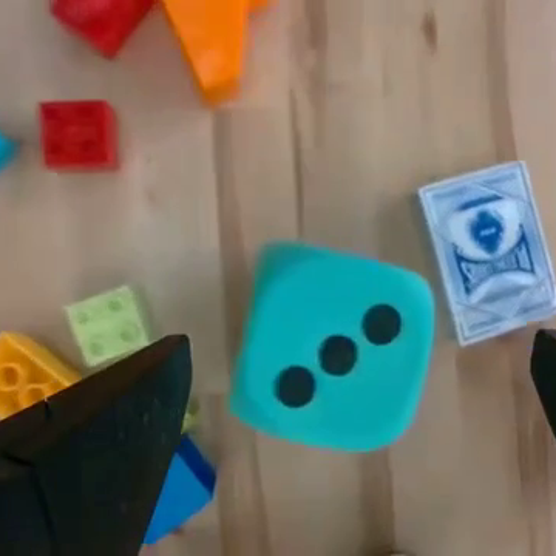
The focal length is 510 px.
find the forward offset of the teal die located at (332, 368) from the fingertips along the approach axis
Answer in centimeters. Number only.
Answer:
8.7
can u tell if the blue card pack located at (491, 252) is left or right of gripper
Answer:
right
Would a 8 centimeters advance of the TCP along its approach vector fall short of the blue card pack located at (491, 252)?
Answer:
Yes
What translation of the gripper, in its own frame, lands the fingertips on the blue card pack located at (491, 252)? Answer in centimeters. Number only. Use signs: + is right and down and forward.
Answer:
8.3, 3.3, 17.7
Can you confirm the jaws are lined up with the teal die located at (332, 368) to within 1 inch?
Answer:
No
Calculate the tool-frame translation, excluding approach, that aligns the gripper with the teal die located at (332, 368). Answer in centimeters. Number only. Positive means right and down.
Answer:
-0.8, 5.4
